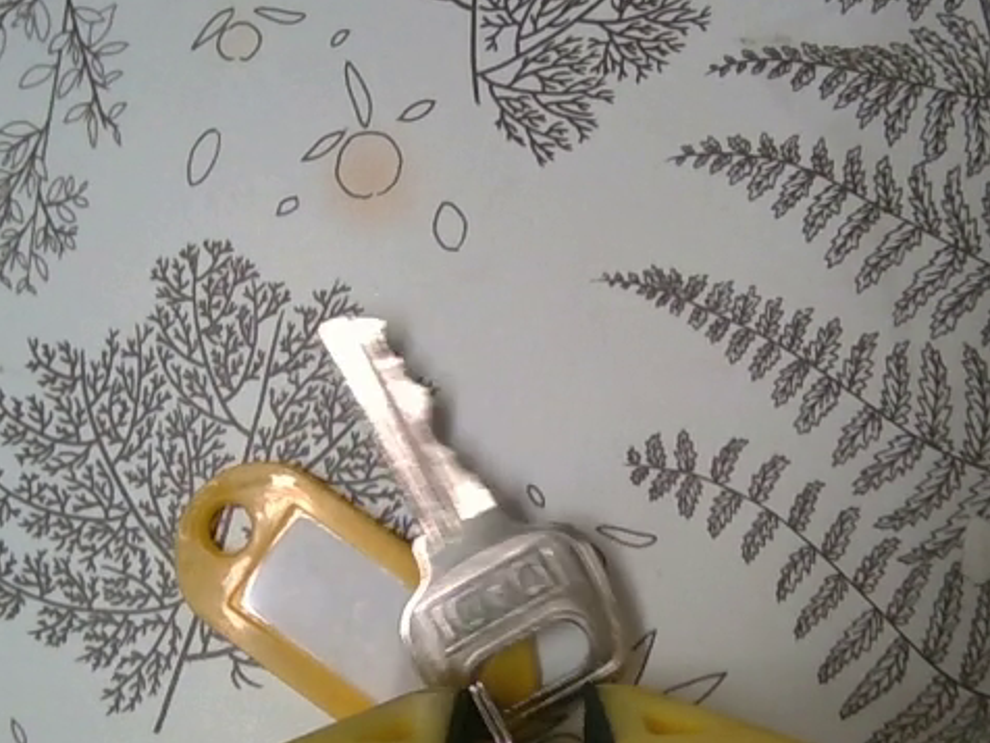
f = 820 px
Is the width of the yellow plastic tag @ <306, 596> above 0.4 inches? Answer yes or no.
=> yes
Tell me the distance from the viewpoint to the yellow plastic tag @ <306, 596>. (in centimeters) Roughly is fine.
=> The depth is 10 centimeters.
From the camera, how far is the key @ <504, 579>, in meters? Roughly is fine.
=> Close to 0.10 meters.
